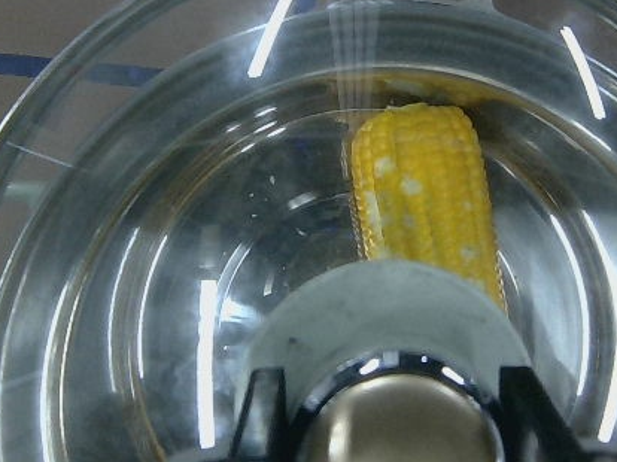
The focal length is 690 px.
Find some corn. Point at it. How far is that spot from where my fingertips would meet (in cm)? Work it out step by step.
Where the fingertips would meet: pixel (392, 409), depth ≈ 16.0 cm
Corn: pixel (421, 191), depth ≈ 24.1 cm
Ahead = object depth − fingertip depth = 24.1 − 16.0 = 8.1 cm
Right of the fingertips ≈ 1.5 cm
Down from the fingertips ≈ -4.6 cm
Straight-line distance = √(ahead² + right² + down²) = √(8.1² + 1.5² + (-4.6)²) = 9.4 cm
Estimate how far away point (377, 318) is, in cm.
15.1
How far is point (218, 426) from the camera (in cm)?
27.0
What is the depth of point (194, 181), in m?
0.247
